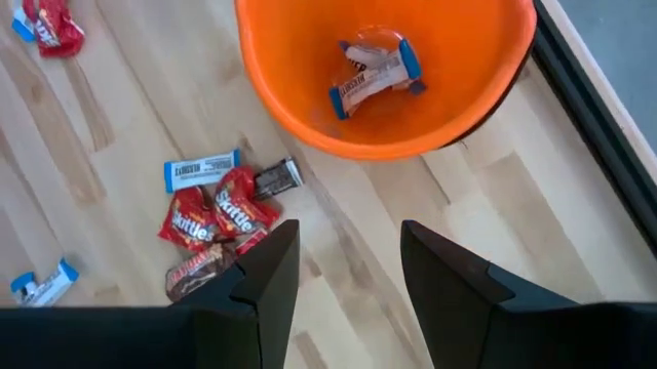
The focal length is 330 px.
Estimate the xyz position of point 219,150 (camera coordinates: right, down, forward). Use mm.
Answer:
(-115, -35, 355)

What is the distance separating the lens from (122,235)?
0.376 m

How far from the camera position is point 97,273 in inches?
15.08

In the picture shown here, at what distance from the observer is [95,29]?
374 millimetres

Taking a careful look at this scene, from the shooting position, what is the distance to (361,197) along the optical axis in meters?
0.332

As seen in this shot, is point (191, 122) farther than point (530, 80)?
Yes

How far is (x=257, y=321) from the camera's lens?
2.37 inches

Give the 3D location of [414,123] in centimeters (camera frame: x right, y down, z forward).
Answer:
(7.3, -5.0, 28.1)

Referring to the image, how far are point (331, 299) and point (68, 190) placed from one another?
329 millimetres

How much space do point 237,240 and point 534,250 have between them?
11.41 inches

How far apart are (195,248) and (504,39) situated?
317 mm

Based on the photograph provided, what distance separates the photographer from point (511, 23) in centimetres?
18.3

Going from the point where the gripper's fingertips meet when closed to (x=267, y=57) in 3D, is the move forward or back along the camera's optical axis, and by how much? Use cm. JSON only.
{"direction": "forward", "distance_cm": 11.1}

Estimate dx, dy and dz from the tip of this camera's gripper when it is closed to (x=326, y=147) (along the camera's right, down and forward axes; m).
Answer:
(-0.011, -0.040, 0.092)

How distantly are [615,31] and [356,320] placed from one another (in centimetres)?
36.6

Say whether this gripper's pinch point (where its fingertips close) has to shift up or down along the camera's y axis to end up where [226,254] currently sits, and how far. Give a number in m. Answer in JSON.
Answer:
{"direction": "down", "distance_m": 0.055}

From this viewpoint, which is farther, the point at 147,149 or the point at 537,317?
the point at 147,149

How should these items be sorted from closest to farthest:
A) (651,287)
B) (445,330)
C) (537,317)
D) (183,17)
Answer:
1. (537,317)
2. (445,330)
3. (651,287)
4. (183,17)

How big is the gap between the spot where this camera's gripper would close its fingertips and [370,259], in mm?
233

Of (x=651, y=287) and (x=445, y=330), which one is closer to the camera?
(x=445, y=330)

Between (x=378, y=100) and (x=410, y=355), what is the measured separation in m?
0.251

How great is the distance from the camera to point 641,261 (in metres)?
0.293

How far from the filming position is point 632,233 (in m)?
0.293

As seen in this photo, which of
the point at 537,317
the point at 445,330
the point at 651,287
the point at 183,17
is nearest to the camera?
the point at 537,317

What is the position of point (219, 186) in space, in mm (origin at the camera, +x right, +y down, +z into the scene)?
(-108, 3, 333)

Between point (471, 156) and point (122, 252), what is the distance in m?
0.389

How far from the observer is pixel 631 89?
0.303 meters
